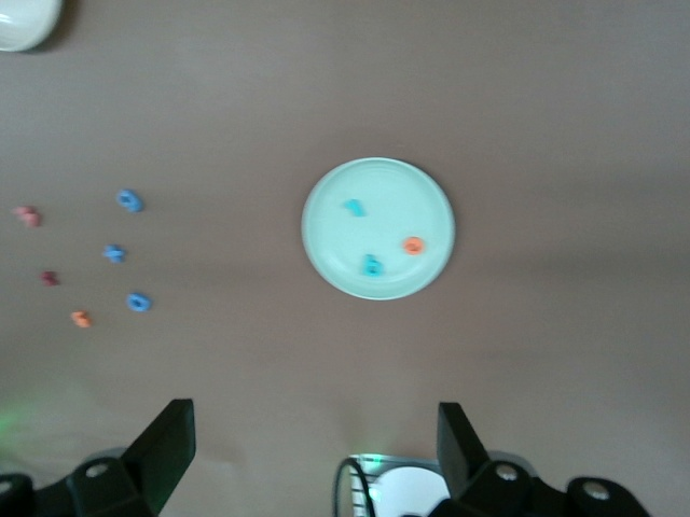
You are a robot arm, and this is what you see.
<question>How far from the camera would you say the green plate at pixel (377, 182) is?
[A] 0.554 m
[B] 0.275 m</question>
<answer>[A]</answer>
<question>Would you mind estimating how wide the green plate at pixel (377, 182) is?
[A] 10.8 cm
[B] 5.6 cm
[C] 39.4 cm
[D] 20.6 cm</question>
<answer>[D]</answer>
